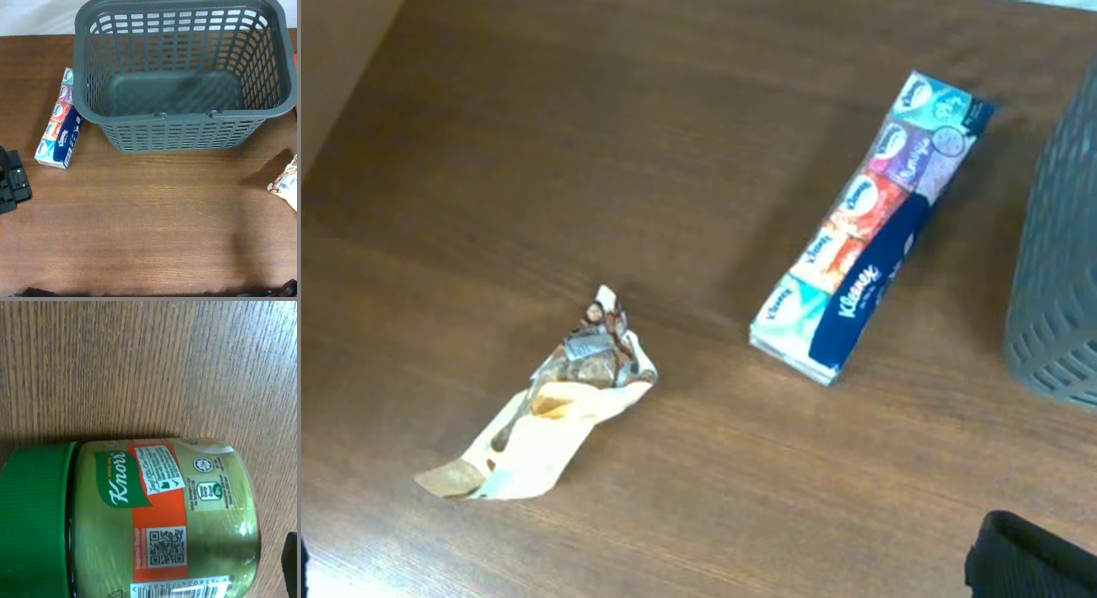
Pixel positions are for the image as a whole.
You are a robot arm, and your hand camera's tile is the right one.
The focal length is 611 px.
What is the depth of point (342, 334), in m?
0.57
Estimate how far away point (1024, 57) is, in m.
0.57
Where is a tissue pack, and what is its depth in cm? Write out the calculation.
Location: (870, 223)
Endpoints: (838, 204), (910, 247)
Size in pixels = √((910 − 838)² + (247 − 204)²) = 84 px
Real size ≈ 6.4 cm
Depth = focal length × real size / size in pixels = 611 × 6.4 / 84 = 46.6 cm
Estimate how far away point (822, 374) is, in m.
0.46
